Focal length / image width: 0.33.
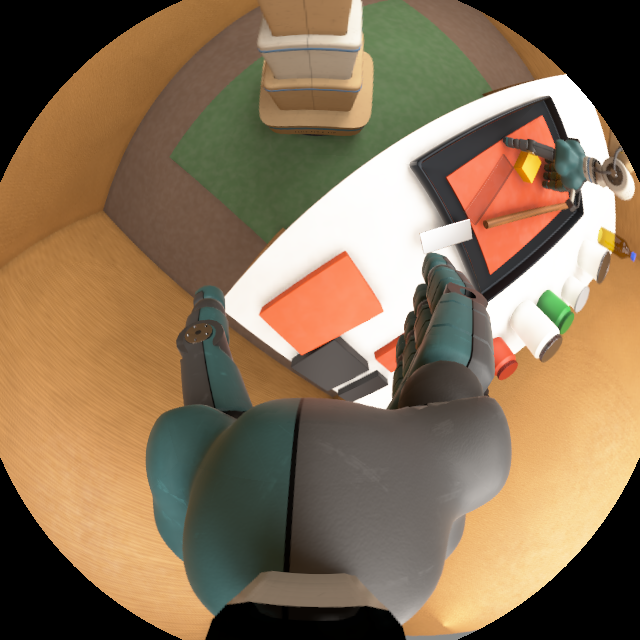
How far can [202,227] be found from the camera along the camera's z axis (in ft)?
3.63

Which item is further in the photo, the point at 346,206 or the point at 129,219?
the point at 129,219

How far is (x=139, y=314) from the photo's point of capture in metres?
0.98

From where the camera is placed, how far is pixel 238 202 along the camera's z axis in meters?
1.02

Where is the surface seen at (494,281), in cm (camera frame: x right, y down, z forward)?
(52.8, -11.7, 47.4)

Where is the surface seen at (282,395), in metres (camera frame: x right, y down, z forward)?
(-0.307, 0.619, 1.626)

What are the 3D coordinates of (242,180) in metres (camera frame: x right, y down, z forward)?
(-0.436, -0.785, 0.944)

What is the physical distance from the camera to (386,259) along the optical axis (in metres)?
0.47

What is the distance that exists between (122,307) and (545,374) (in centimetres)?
271.4

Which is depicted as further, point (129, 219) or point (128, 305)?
point (129, 219)

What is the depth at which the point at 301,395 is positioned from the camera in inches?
70.94

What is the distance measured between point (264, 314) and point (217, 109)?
125.8 cm

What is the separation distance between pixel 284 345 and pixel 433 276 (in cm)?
57.1

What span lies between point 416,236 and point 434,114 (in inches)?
42.17

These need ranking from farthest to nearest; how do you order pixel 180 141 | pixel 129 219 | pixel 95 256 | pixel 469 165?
1. pixel 129 219
2. pixel 95 256
3. pixel 180 141
4. pixel 469 165

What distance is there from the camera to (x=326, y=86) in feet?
1.22

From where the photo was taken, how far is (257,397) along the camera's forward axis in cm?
142.1

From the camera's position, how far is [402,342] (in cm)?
18.9

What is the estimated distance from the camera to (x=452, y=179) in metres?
0.32

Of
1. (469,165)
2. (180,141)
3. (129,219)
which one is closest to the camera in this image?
(469,165)

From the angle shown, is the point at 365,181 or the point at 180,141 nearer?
the point at 365,181

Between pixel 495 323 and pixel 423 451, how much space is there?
0.83 meters

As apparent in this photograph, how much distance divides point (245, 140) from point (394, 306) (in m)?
1.15
